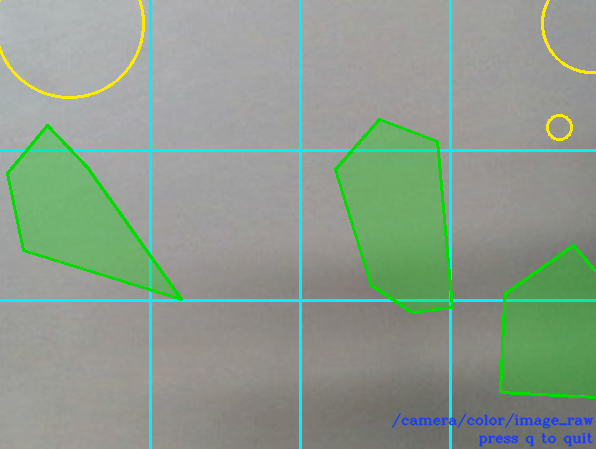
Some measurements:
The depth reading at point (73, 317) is thirty-six centimetres.
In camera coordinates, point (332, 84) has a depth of thirty-five centimetres.
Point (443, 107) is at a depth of thirty-six centimetres.
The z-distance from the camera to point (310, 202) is thirty-six centimetres.
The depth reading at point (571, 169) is thirty-six centimetres.
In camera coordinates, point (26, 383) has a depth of thirty-six centimetres.
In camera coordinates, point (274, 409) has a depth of thirty-seven centimetres.
